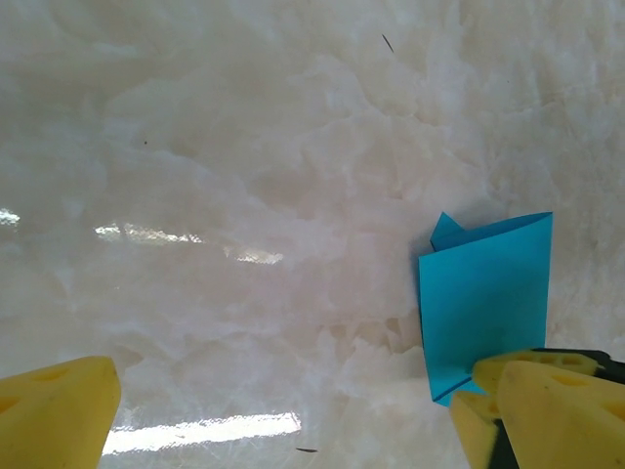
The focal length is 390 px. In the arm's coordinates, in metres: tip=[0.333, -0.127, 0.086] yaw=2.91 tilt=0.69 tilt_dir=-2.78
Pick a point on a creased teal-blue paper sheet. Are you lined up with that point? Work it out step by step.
Creased teal-blue paper sheet: pixel (482, 282)
Spot straight below the gripper: (204, 307)
Offset right in the picture ≈ 0.157 m
Offset up in the picture ≈ -0.004 m
Picture right, in the arm's axes = (cos(yaw), sin(yaw)) = (cos(2.91), sin(2.91)) = (-0.973, 0.230)
Picture up, in the arm's axes = (-sin(yaw), cos(yaw)) = (-0.230, -0.973)
Move = offset right × picture right + offset up × picture up = 0.157 × (-0.973, 0.230) + (-0.004) × (-0.230, -0.973) = (-0.152, 0.040) m
New position = tip + move = (0.333, -0.127) + (-0.152, 0.040) = (0.181, -0.087) m
Distance to move = √((-0.152)² + 0.040²) = 0.157 m
Lined up (within 0.02 m)? 0.157 ≥ 0.02, so no
